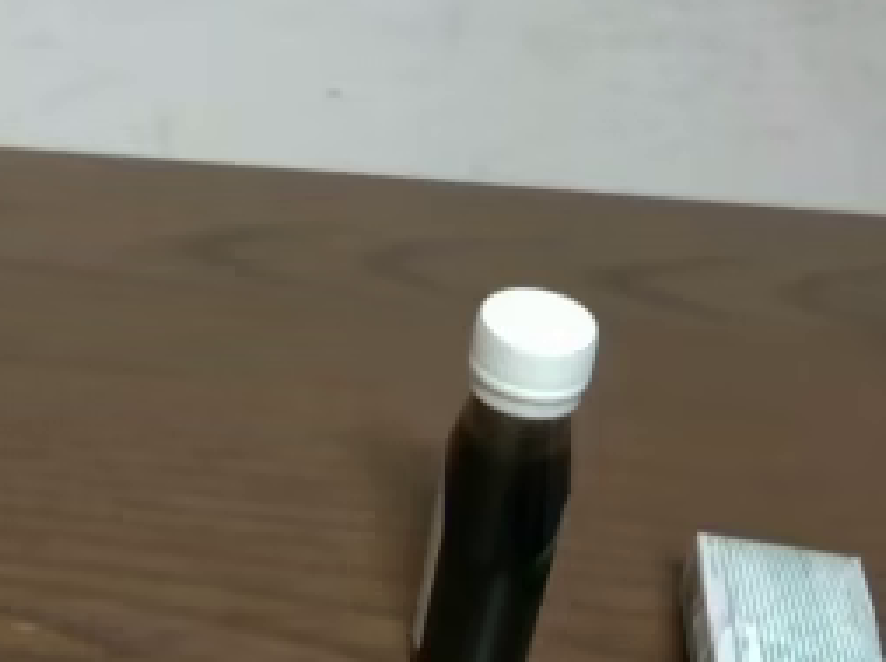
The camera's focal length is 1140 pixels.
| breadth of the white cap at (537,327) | 0.027 m. |
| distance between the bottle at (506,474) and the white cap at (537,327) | 0.038 m. |
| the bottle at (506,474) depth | 0.281 m. |
